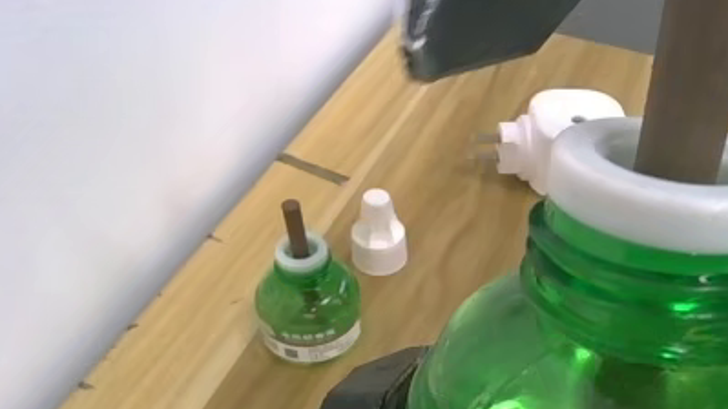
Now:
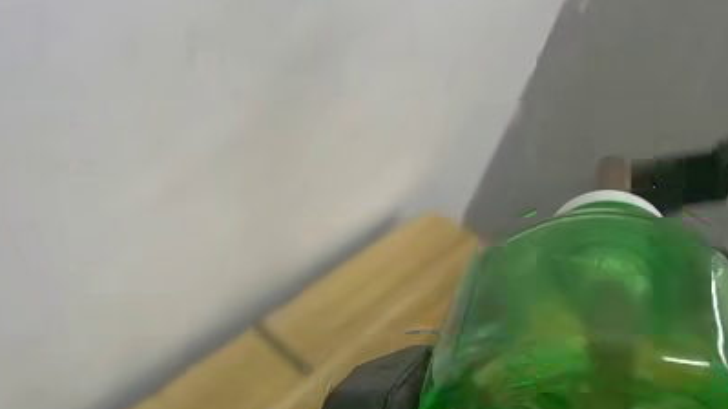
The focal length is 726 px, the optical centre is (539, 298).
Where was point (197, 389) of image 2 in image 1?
[247, 222]
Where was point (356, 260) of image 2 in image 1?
[357, 71]
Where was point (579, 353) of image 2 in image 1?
moved
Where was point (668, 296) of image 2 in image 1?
moved
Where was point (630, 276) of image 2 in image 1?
moved
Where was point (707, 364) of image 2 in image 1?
moved
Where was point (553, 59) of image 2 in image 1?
out of view
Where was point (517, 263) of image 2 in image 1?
moved
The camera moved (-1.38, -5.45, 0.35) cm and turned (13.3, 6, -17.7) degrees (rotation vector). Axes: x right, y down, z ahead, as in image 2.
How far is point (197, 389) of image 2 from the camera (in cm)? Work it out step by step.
In image 1: (247, 222)
Lens distortion: small
Corrected for the turn = (247, 222) rotated by (-13.3, -6, 17.7) degrees = (172, 288)
Disparity in y = 288 - 389 = -101 px
Pixels from centre = 288 - 298 = -10 px
Depth = (focal length * move down - pixels from centre * move ahead) / disparity = (726 * (-5.45) - (-10) * 0.35) / (-101) = (-3956.7 - (-3.5)) / (-101) = -3953.2 / (-101) = 39.1 cm
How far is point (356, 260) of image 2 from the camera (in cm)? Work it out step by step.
In image 1: (357, 71)
Lens distortion: small
Corrected for the turn = (357, 71) rotated by (-13.3, -6, 17.7) degrees = (338, 186)
Disparity in y = 186 - 260 = -74 px
Pixels from centre = 186 - 298 = -112 px
Depth = (focal length * move down - pixels from centre * move ahead) / disparity = (726 * (-5.45) - (-112) * 0.35) / (-74) = (-3956.7 - (-39.2)) / (-74) = -3917.5 / (-74) = 52.9 cm
